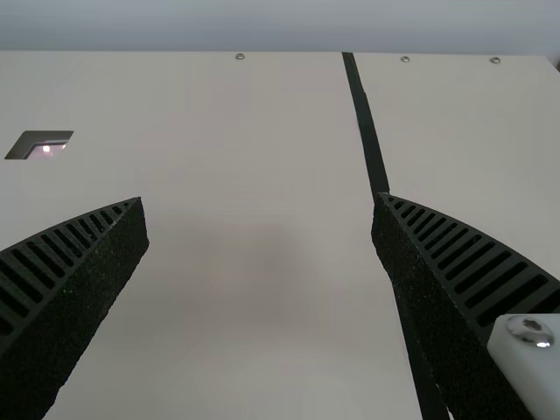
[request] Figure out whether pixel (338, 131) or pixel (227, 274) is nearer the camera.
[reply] Pixel (227, 274)
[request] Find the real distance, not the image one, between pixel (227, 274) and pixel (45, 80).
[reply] 42.5 cm
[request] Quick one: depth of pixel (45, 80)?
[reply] 48.9 cm
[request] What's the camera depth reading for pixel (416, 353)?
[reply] 25.7 cm
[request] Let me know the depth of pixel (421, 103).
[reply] 45.6 cm
